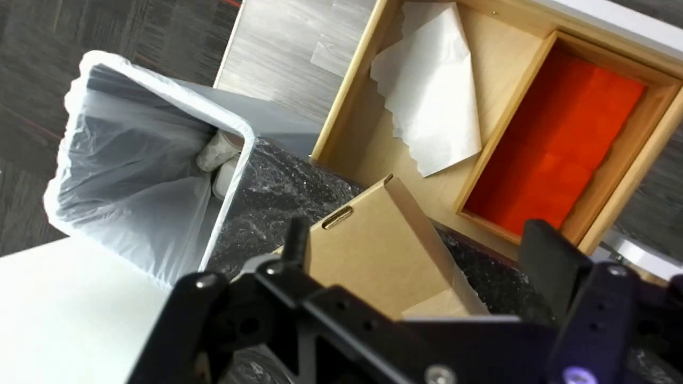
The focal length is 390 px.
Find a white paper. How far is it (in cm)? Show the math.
Location: (420, 71)
Edge pixels: (385, 98), (472, 72)
Apparent size = sqrt((472 - 385)^2 + (98 - 72)^2) = 91 px
Physical size ≈ 12.7 cm
Depth = focal length * physical size / apparent size = 390 * 12.7 / 91 = 54.4 cm
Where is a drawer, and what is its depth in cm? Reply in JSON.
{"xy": [515, 30], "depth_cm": 54.1}
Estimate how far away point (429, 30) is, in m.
0.56
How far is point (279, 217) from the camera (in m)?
0.50
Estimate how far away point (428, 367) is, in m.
0.07
